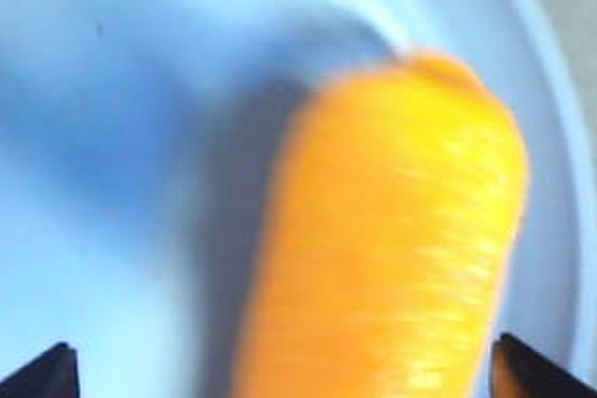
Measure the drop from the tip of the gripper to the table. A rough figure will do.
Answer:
approx. 13 centimeters
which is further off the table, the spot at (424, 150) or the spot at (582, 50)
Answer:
the spot at (424, 150)
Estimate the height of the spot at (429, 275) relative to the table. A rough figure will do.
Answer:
approx. 7 centimeters
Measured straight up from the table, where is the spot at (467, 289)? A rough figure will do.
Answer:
approx. 7 centimeters
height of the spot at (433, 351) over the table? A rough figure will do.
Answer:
approx. 7 centimeters
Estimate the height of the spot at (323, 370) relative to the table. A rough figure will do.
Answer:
approx. 6 centimeters
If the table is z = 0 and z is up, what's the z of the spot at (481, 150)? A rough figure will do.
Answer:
approx. 8 centimeters
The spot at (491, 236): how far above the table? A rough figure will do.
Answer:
approx. 8 centimeters
